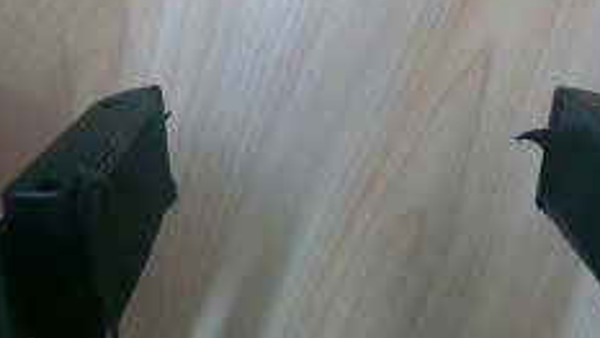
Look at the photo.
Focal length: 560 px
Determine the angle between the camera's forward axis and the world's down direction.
16°
